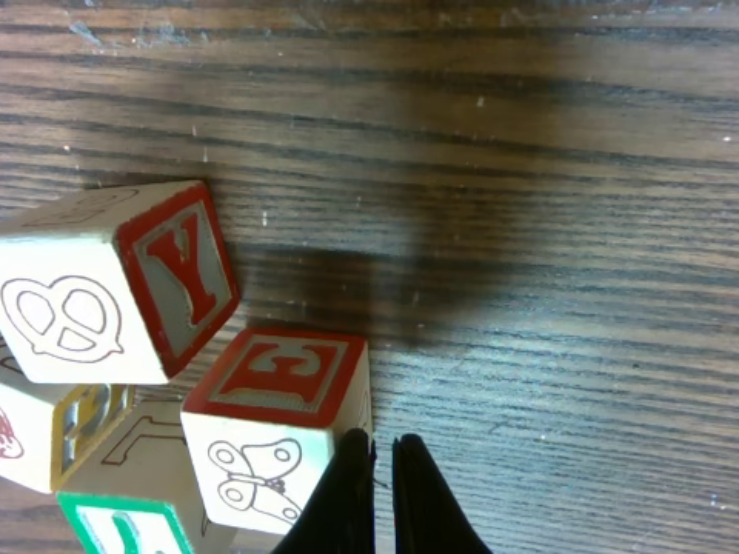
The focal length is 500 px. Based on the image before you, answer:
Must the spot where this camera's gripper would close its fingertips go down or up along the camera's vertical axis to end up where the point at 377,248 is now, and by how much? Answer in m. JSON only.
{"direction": "up", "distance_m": 0.040}

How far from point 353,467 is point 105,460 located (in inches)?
2.81

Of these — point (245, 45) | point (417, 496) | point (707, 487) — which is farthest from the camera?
point (707, 487)

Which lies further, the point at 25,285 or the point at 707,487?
the point at 707,487

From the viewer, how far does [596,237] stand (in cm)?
9.0

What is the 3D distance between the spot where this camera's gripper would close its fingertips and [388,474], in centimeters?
3.9

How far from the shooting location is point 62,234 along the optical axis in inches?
3.18

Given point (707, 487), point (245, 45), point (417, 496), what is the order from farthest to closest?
point (707, 487) > point (245, 45) > point (417, 496)

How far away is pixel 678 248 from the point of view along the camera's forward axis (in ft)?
0.288

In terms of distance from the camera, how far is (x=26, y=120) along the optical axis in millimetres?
106

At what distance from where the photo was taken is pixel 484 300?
101 mm

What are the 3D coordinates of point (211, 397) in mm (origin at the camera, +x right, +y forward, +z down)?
(-30, 96, 23)

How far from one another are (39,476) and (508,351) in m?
0.104

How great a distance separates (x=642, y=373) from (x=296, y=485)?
0.073 meters

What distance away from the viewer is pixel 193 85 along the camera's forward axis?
3.73 inches

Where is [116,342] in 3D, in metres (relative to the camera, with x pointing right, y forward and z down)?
(-0.043, 0.087, 0.011)

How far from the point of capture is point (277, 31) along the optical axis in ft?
0.285

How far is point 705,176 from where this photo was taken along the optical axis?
0.266 ft

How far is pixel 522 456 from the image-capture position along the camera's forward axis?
0.385 ft

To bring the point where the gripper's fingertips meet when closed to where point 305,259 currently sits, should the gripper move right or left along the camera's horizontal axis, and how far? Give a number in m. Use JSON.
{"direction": "left", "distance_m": 0.018}

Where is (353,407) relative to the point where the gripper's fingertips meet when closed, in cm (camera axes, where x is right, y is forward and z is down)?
(-0.8, 0.7, -0.8)

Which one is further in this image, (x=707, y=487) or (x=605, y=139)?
(x=707, y=487)

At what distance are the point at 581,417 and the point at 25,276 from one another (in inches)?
4.38

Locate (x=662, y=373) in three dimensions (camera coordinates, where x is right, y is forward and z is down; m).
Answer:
(0.061, 0.099, 0.020)

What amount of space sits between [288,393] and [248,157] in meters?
0.046

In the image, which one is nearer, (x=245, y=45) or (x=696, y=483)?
(x=245, y=45)

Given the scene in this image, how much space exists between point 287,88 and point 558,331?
0.071 meters
